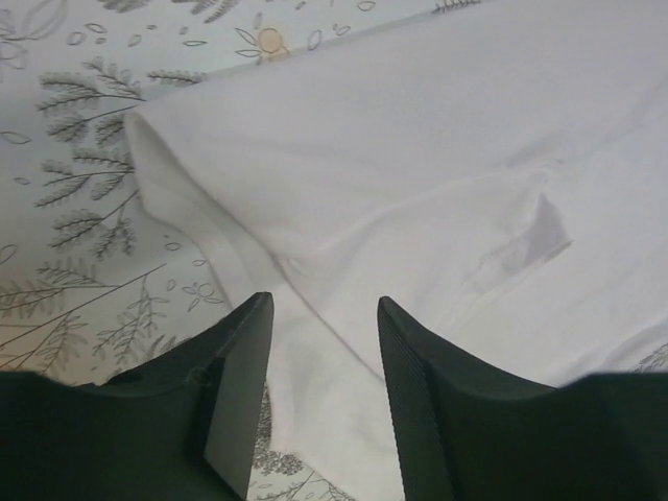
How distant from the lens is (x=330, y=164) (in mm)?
215

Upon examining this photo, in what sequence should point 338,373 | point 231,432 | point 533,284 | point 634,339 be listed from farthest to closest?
point 634,339, point 533,284, point 338,373, point 231,432

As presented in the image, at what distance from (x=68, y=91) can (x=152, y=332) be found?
0.118 m

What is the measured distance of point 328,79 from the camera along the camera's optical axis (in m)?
0.200

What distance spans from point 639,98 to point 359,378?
0.268 metres

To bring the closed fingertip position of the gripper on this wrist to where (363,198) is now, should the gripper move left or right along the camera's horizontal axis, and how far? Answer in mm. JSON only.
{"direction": "right", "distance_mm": 23}

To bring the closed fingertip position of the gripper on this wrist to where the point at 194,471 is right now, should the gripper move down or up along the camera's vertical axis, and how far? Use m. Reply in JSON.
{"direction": "down", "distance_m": 0.019}

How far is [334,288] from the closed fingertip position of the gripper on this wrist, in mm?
93

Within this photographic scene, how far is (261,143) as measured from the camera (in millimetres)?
199

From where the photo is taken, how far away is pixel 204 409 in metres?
0.073

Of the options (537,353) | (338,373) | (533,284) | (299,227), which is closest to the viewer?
(299,227)

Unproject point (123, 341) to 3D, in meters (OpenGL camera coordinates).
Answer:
(-0.104, -0.045, -0.209)

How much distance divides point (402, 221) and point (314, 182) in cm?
6.1

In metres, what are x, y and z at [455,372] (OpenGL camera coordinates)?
(0.025, -0.023, -0.079)

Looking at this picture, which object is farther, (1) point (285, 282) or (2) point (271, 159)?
(1) point (285, 282)

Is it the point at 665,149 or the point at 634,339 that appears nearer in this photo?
the point at 665,149

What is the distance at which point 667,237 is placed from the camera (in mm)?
340

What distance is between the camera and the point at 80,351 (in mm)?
203

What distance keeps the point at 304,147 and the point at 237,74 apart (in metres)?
0.046

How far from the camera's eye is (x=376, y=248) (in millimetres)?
242

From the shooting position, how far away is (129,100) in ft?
0.571

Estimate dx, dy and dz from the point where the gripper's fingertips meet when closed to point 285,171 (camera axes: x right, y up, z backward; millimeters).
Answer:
(-19, 60, -59)

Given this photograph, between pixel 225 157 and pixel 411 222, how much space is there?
0.374ft

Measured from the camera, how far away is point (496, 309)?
296 mm

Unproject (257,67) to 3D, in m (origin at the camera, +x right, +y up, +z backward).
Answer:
(-0.031, 0.086, -0.187)

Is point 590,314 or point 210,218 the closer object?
point 210,218

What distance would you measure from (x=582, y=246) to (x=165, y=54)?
0.305 meters
